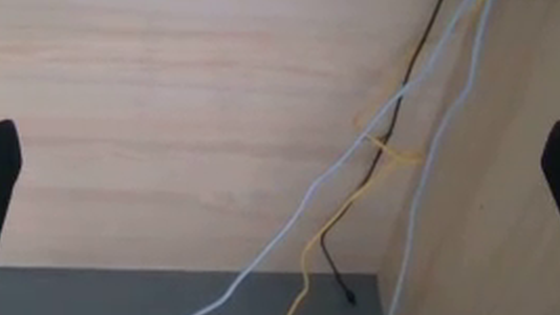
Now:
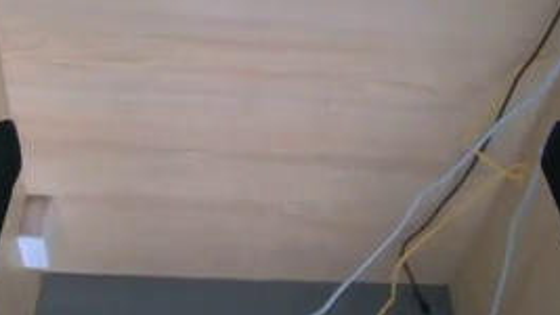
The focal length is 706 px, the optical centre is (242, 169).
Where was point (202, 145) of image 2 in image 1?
[107, 135]
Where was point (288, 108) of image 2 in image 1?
[187, 96]
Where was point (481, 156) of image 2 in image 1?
[378, 142]
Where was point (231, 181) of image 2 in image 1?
[142, 171]
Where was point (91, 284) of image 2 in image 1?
[17, 276]
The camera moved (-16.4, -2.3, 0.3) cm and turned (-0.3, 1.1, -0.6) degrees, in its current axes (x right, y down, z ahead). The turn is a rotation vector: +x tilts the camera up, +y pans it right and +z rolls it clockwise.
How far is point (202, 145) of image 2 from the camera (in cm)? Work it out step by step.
Same point in image 1: (107, 135)
Lens distortion: small
Corrected for the turn = (107, 135) rotated by (0.3, -1.1, 0.6) degrees = (93, 130)
Parallax in x = 93 - 202 = -109 px
Pixels from centre = 93 - 242 = -149 px
Depth = (focal length * move right - pixels from centre * move ahead) / parallax = (706 * (-16.4) - (-149) * 0.3) / (-109) = (-11578.4 - (-44.7)) / (-109) = -11533.7 / (-109) = 105.8 cm
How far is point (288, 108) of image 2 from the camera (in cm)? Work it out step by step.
Same point in image 1: (187, 96)
Lens distortion: small
Corrected for the turn = (187, 96) rotated by (0.3, -1.1, 0.6) degrees = (174, 91)
Parallax in x = 174 - 288 = -114 px
Pixels from centre = 174 - 242 = -68 px
Depth = (focal length * move right - pixels from centre * move ahead) / parallax = (706 * (-16.4) - (-68) * 0.3) / (-114) = (-11578.4 - (-20.4)) / (-114) = -11558 / (-114) = 101.4 cm
